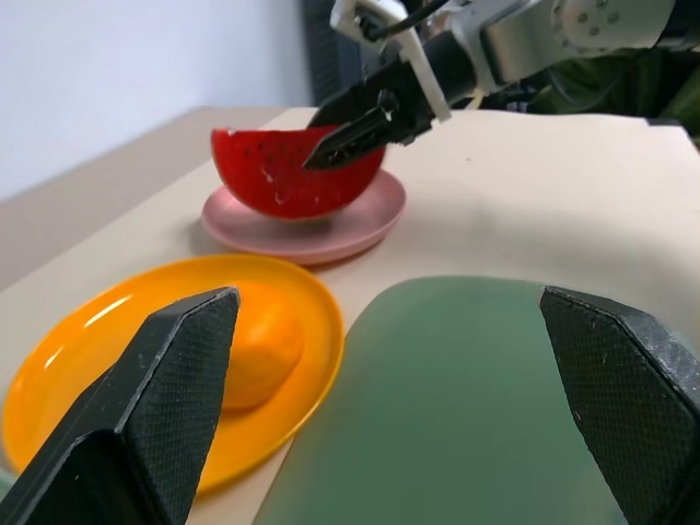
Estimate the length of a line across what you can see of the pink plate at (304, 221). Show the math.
Actual size ≈ 17.1 cm
Edge pixels: (208, 231), (400, 212)
Size in the image = sqrt((400 - 208)^2 + (231 - 212)^2) = 193 px
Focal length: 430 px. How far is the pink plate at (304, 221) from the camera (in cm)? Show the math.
Depth = focal length * actual size / size in the image = 430 * 17.1 / 193 = 38.1 cm
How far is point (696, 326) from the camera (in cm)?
27.1
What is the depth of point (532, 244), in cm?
36.3
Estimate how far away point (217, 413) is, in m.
0.085
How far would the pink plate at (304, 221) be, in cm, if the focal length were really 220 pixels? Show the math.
Depth = focal length * actual size / size in the image = 220 * 17.1 / 193 = 19.5 cm
